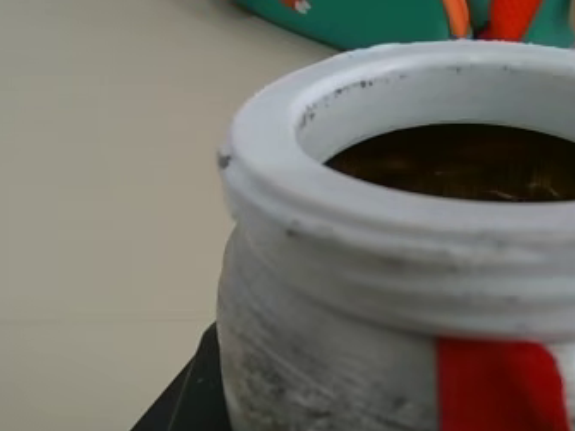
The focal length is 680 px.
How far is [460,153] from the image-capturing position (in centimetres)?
7.3

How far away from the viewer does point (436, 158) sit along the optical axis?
7.4 centimetres

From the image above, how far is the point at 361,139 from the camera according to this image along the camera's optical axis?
0.234 feet

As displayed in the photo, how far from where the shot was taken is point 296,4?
36.1 centimetres

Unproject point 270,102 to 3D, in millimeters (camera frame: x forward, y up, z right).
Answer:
(64, 10, -1)

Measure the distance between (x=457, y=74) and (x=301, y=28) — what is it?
1.007ft

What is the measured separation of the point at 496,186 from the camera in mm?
73

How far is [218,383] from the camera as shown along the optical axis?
2.84 inches

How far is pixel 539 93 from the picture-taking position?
0.222 ft

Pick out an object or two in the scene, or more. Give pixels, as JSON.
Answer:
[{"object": "jar", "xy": [483, 424]}]

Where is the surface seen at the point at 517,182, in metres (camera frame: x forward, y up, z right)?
(0.072, 0.004, 0.025)

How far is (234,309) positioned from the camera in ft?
0.198
